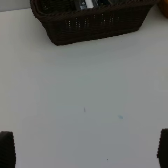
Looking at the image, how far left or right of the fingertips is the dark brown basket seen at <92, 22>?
Around 2.7 centimetres to the right.
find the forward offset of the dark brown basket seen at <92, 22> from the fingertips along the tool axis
Still 41.0 centimetres.
